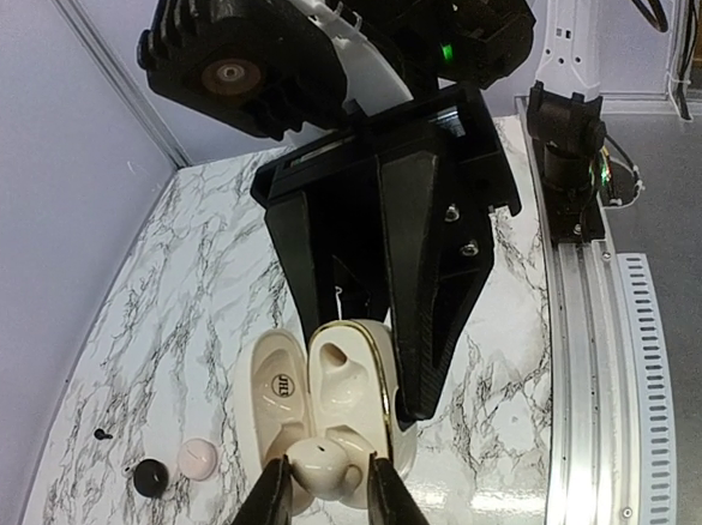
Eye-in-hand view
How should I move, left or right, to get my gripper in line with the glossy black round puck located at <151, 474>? left
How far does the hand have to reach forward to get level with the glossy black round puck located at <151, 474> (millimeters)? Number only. 207
